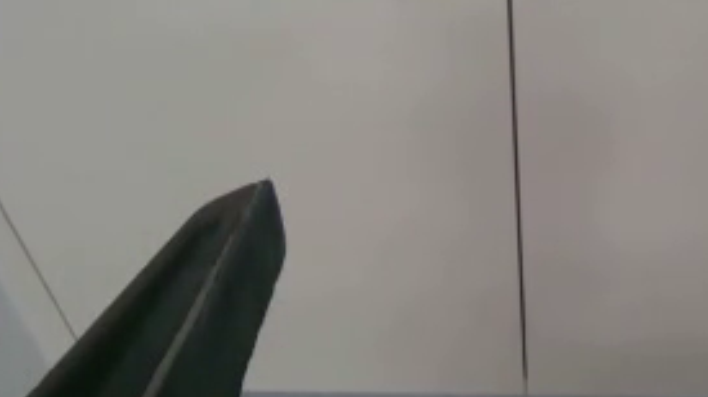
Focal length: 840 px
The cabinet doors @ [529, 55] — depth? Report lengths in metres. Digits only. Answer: 0.536
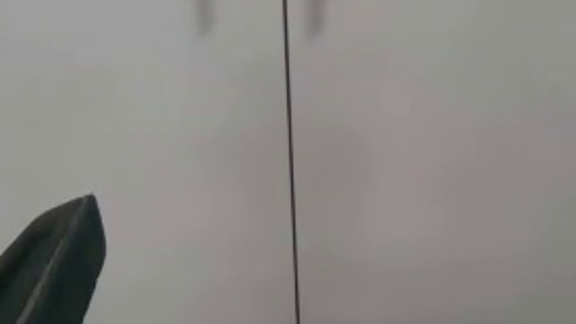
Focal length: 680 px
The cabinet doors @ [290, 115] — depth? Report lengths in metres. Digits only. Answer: 0.566
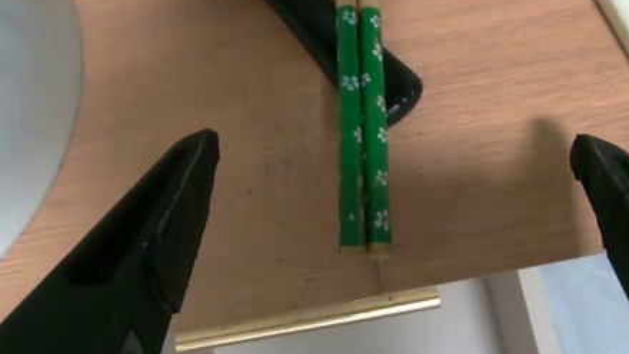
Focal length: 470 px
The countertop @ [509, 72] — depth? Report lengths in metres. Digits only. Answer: 0.153
